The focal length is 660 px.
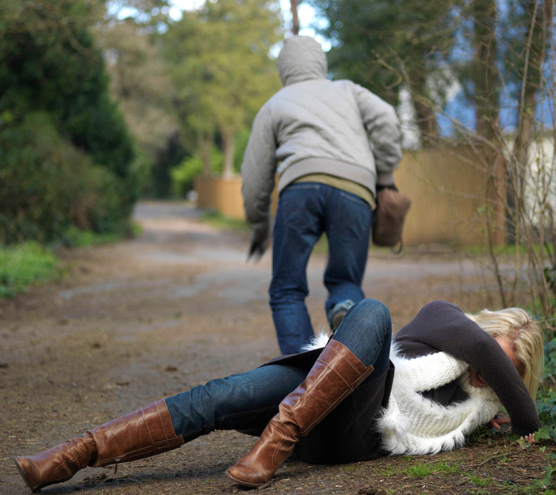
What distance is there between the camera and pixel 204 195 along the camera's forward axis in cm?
3647

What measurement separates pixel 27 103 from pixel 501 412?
12.5 m

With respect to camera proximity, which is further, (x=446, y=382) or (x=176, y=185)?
(x=176, y=185)

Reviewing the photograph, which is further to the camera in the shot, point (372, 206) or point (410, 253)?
point (410, 253)

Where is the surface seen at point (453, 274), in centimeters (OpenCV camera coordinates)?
(241, 37, 900)

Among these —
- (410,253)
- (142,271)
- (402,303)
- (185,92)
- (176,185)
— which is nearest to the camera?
(410,253)

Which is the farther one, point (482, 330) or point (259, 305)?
point (259, 305)

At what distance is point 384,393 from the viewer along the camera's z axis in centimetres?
248

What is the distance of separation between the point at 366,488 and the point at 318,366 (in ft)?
1.42

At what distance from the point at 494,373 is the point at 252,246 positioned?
2.40 meters

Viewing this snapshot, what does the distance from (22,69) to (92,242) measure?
388 centimetres

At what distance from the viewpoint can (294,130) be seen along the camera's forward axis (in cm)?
395

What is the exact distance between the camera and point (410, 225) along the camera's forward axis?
46.2ft

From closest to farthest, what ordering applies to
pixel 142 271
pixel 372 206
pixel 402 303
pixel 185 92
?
pixel 372 206, pixel 402 303, pixel 142 271, pixel 185 92

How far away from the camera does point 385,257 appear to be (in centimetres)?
1189

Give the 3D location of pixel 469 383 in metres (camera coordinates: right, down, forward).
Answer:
(0.76, 0.54, 2.61)

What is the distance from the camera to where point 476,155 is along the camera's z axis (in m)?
4.30

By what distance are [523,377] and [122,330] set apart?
421cm

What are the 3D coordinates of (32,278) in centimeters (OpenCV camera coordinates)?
(-332, 43, 885)

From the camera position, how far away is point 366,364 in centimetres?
231

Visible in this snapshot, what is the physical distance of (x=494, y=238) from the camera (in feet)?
14.5

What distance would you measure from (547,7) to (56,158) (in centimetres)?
1006

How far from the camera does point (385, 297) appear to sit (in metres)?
7.23
